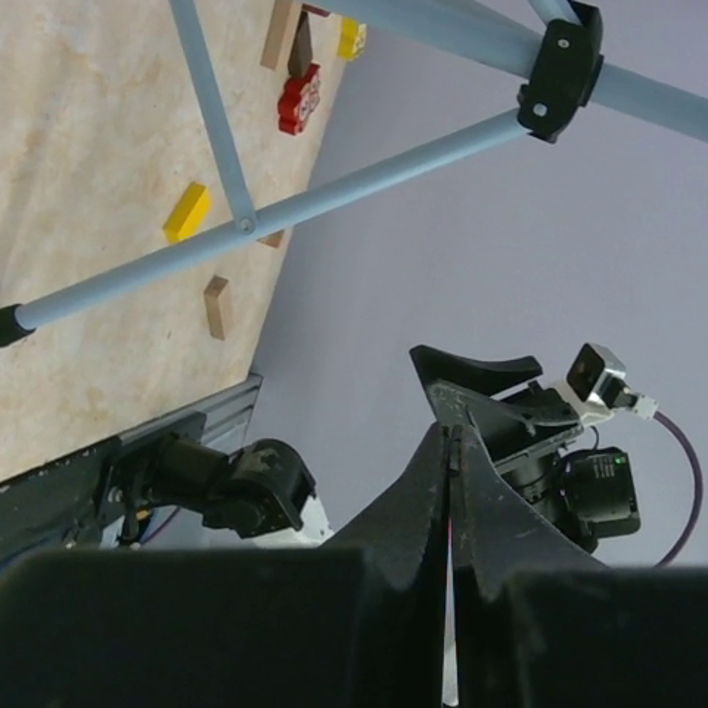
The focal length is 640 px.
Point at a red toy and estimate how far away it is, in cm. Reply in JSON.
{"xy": [300, 99], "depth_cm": 64.5}
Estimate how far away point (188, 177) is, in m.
0.505
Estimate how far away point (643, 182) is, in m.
0.889
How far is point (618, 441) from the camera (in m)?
0.897
